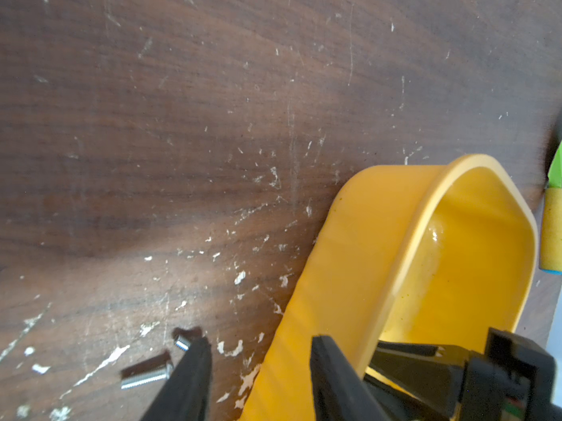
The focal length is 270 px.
[request] How far away along the pointing direction is the screw at (x=139, y=382) from the gripper fingertips? A rough figure will do. Tell me briefly.
[reply] Estimated 2 cm.
[request] Before grasping the screw at (x=139, y=382), does the gripper need to go left? Write 1 for yes and 0 for no.
[reply] 1
[request] fingertips—the yellow handle at (x=555, y=263) distance? A rough figure will do. Tell me briefly.
[reply] 45 cm in a straight line.
[request] What's the vertical misalignment between the gripper heading and the screw at (x=139, y=382), seen in the wrist cam? A rough figure will do. Tell me briefly.
[reply] It's 5 cm down.
